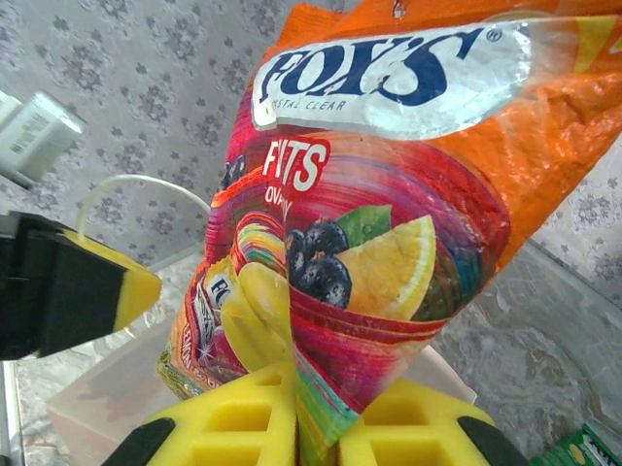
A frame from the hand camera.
> The spot at (142, 253) and the spot at (131, 288): which one is nearer to the camera? Tell me briefly.
The spot at (131, 288) is nearer the lens.
> If I'm looking through this camera, how far away is the spot at (256, 380) (millimeters)? Tell me briefly.
Somewhere near 79 millimetres.
> Depth of the spot at (119, 189) minus depth of the spot at (286, 373) (millimeters)? Tell me briefly.
The gap is 457 millimetres.
> What distance is the spot at (493, 91) from the camera at (millimeters)? Tell me briefly.
Looks like 62 millimetres.
